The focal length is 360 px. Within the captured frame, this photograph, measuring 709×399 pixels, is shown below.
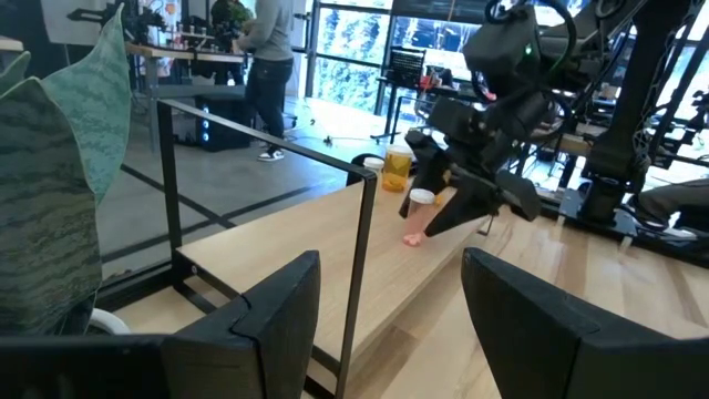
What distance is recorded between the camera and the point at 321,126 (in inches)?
163.79

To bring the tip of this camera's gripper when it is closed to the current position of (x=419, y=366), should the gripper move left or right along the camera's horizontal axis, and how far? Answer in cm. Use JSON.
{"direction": "right", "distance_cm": 4.3}

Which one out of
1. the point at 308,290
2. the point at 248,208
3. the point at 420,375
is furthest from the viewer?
the point at 248,208

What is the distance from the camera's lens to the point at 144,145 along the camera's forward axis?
3.168 m

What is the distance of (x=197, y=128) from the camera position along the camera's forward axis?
3150mm

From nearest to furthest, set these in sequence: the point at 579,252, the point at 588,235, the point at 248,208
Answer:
1. the point at 579,252
2. the point at 588,235
3. the point at 248,208

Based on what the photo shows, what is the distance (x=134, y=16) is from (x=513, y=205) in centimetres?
363.4

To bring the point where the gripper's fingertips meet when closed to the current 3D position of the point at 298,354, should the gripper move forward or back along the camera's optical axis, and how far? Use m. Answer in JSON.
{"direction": "back", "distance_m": 0.028}

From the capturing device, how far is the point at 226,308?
69 mm

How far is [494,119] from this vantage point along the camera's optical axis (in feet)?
1.194

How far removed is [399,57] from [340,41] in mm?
832

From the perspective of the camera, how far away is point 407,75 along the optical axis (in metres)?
3.692

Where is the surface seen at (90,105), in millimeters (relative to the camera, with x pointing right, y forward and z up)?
(-128, 170, 46)

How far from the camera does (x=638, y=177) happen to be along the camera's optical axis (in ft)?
1.979

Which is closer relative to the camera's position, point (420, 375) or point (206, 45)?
point (420, 375)

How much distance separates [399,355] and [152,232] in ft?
6.904

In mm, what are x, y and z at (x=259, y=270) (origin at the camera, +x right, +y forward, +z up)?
(-88, 322, -61)

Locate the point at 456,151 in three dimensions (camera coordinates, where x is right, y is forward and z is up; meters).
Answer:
(0.109, 0.395, 0.057)

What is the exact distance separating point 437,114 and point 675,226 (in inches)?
23.94

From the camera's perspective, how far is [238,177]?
287.1 cm

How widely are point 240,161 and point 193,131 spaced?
19.15 inches

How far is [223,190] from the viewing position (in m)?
2.609

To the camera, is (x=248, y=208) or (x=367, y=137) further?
(x=367, y=137)

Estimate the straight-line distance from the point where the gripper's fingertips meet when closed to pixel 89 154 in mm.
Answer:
152

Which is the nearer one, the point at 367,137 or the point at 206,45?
the point at 206,45

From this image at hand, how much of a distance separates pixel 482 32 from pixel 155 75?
3238mm

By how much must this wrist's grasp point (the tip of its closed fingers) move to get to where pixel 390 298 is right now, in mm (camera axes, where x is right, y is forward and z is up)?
(19, 205, -65)
